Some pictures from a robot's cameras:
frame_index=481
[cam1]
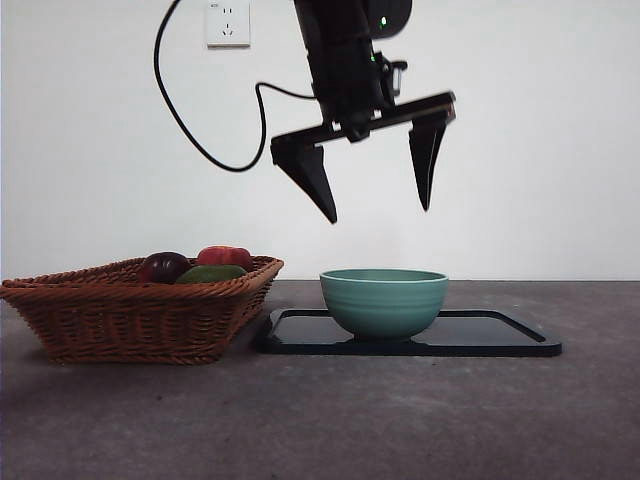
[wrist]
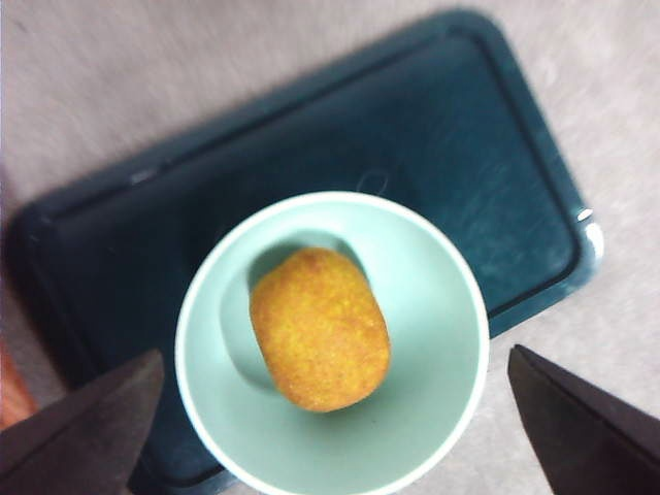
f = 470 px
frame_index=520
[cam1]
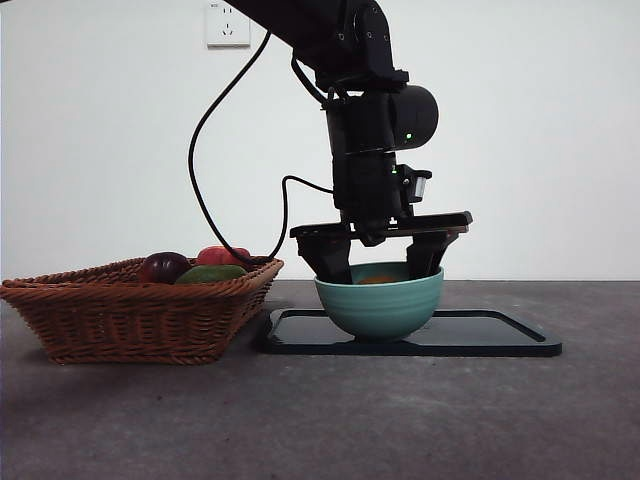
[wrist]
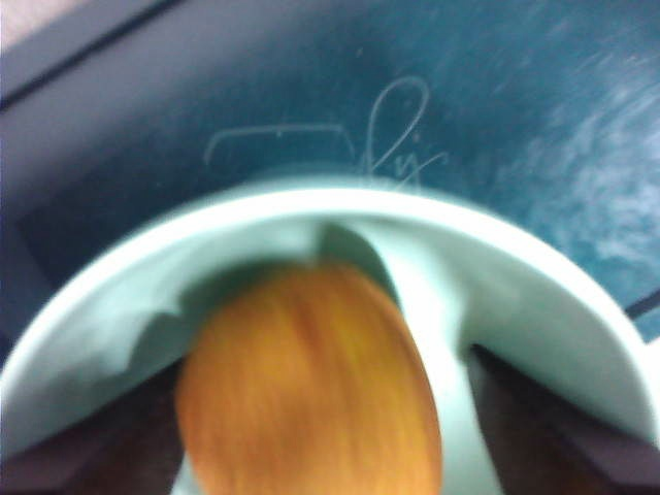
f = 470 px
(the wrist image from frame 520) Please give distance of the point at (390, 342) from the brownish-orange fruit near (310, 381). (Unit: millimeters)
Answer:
18 mm
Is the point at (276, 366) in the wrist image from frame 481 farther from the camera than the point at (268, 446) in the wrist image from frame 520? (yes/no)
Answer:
Yes
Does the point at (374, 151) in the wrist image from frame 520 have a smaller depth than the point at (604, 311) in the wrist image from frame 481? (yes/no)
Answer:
Yes
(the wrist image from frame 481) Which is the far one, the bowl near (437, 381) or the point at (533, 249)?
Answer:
The point at (533, 249)
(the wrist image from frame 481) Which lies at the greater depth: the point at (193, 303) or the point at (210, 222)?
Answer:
The point at (210, 222)
